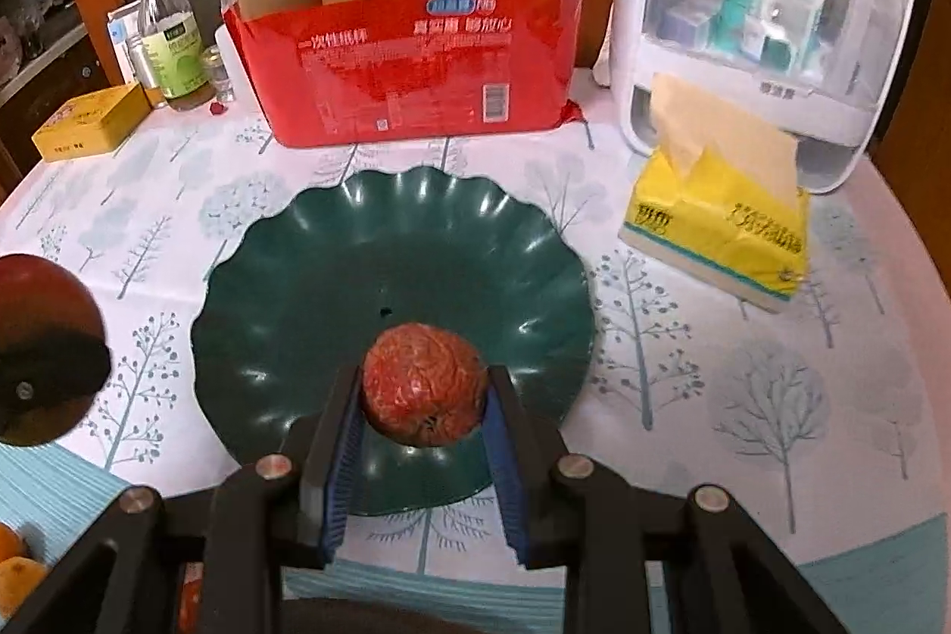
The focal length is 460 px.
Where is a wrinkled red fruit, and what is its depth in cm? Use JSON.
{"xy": [425, 385], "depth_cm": 10.3}
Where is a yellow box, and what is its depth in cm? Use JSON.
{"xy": [91, 123], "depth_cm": 46.0}
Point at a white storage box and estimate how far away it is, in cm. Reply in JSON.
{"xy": [762, 2], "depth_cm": 26.4}
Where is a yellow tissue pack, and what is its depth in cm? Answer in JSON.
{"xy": [716, 222], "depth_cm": 25.0}
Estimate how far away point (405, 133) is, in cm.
40.6
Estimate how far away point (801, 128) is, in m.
0.264
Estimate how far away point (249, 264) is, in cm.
31.1
